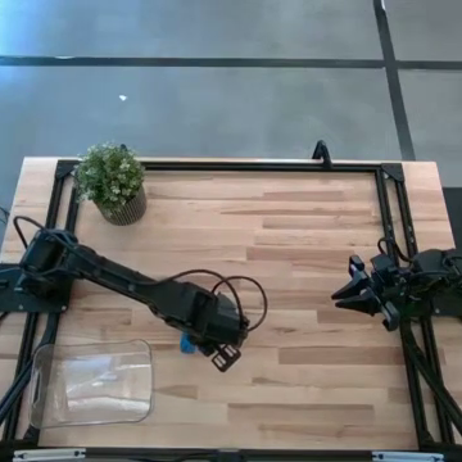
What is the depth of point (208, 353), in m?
0.850
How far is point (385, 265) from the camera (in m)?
0.800
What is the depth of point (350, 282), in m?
0.863
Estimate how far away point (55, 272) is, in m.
0.657
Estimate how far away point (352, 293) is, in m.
0.872
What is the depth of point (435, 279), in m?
0.777
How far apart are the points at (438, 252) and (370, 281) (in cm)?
14.2
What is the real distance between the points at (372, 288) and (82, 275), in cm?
57.3
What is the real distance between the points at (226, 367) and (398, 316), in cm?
34.3
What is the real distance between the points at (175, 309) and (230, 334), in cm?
11.2
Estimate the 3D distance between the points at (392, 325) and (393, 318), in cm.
1.9
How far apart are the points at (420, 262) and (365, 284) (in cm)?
12.6
